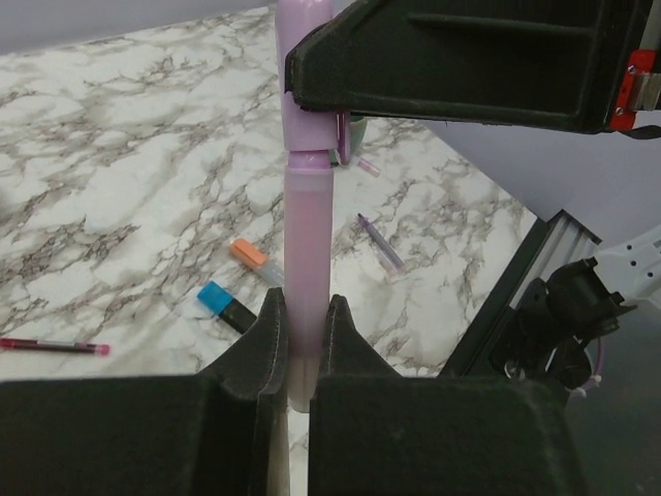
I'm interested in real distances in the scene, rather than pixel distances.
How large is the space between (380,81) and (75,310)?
407 mm

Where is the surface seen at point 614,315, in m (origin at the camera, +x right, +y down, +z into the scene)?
(0.314, 0.070, 0.448)

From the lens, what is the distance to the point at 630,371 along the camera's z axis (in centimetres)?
60.0

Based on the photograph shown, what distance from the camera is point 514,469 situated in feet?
0.097

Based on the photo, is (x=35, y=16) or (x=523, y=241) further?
(x=523, y=241)

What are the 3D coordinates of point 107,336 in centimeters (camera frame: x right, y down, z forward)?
(-22.1, 8.2, 39.4)

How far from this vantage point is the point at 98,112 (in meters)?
0.545

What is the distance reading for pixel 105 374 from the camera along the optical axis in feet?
1.229

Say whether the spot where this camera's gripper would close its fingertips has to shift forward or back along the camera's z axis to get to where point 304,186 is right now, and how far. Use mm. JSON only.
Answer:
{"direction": "back", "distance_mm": 35}

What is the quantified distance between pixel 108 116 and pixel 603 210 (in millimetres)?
825

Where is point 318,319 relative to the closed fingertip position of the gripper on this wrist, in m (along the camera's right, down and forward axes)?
(0.002, 0.000, -0.037)

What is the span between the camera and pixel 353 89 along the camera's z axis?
106 millimetres

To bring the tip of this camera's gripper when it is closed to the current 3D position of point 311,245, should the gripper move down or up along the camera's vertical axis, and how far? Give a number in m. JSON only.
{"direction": "up", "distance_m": 0.021}

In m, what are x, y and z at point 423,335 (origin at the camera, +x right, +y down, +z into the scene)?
(0.116, 0.106, 0.518)

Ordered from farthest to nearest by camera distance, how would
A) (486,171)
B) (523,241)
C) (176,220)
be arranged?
1. (486,171)
2. (523,241)
3. (176,220)

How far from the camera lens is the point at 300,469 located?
67 millimetres

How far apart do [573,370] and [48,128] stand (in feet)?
2.521

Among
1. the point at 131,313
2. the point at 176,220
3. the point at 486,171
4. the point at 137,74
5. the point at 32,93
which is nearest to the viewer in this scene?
the point at 131,313

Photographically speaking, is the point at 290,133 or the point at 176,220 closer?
the point at 290,133

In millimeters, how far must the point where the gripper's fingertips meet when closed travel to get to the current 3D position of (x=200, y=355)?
307

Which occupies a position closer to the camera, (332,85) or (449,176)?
(332,85)

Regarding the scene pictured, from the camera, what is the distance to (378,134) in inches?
28.63

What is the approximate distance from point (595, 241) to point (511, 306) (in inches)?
11.79

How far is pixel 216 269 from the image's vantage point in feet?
1.552

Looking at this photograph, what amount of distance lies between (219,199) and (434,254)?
317mm

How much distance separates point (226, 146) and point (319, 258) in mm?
516

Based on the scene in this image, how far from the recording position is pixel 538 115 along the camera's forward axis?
0.373 feet
